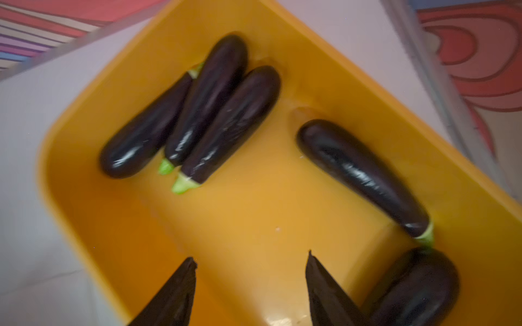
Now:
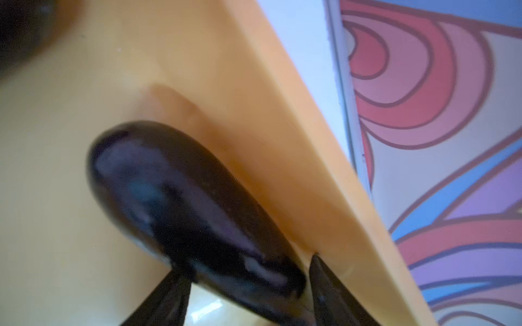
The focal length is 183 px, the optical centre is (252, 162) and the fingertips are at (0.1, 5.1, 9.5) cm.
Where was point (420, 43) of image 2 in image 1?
[507, 25]
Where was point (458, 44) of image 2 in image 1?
out of view
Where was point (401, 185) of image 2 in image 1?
out of view
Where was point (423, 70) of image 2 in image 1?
[515, 43]
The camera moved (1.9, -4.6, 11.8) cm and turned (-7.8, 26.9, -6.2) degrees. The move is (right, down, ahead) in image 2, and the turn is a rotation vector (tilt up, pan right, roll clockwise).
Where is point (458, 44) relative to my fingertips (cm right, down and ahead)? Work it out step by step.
Match in image 1: out of view, so can't triangulate
Depth ≈ 13.7 cm
Right of the camera ≈ 15.5 cm
Down from the camera ≈ -8.2 cm
Offset = (right, down, depth) - fingertips = (15.5, -8.2, 13.7) - (0.1, 5.1, 9.5) = (15.4, -13.3, 4.2) cm
If I closed now, would that point be between the fingertips? no
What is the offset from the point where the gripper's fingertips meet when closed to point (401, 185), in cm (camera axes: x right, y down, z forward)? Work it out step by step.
Match in image 1: out of view, so can't triangulate
Depth ≈ 20.1 cm
Right of the camera ≈ 16.5 cm
Down from the camera ≈ 2.3 cm
Offset = (right, down, depth) - fingertips = (16.5, 2.3, 20.1) - (0.1, 5.1, 9.5) = (16.4, -2.8, 10.6) cm
If I closed now, would that point be between the fingertips? no
